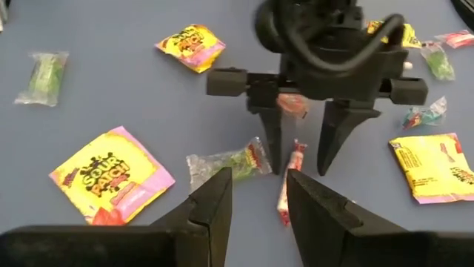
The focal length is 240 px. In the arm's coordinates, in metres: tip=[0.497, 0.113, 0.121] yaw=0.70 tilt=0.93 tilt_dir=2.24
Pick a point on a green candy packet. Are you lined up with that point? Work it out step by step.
Green candy packet: at (41, 93)
Going straight down, the gripper lands at: (245, 229)
Offset right in the image: about -0.215 m
Offset up in the image: about 0.126 m
Image right, in the arm's axes = (cos(yaw), sin(yaw)) = (cos(0.70), sin(0.70)) = (0.765, 0.644)
Image up, in the arm's axes = (-sin(yaw), cos(yaw)) = (-0.644, 0.765)
Move = offset right * image right + offset up * image up = -0.215 * (0.765, 0.644) + 0.126 * (-0.644, 0.765) = (-0.246, -0.042) m
Target = tip + move = (0.497, 0.113) + (-0.246, -0.042) = (0.251, 0.071) m
Distance to move = sqrt((-0.246)^2 + (-0.042)^2) = 0.250 m
Lined up (within 0.02 m)? 0.250 >= 0.02, so no
